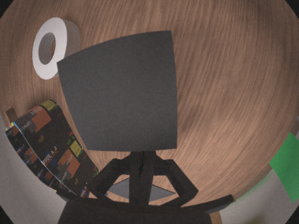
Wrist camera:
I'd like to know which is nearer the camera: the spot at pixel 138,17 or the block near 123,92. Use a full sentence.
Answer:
Of the spot at pixel 138,17 and the block near 123,92, the lower depth value goes to the block near 123,92.
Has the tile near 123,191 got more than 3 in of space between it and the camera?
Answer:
Yes
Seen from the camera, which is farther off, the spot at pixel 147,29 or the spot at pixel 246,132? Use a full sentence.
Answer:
Comparing how far the spot at pixel 147,29 and the spot at pixel 246,132 are from the camera, the farther is the spot at pixel 246,132.
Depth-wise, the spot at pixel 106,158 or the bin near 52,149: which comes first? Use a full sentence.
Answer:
In this photo, of the spot at pixel 106,158 and the bin near 52,149, the one closer to the camera is the bin near 52,149.
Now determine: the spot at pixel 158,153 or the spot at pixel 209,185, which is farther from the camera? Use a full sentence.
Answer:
Comparing the spot at pixel 158,153 with the spot at pixel 209,185, the object at greater depth is the spot at pixel 209,185.
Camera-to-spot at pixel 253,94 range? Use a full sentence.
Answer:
The camera is separated from the spot at pixel 253,94 by 3.3 in.
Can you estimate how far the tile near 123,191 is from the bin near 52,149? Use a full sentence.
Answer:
The actual distance between the bin near 52,149 and the tile near 123,191 is close to 6.4 in.
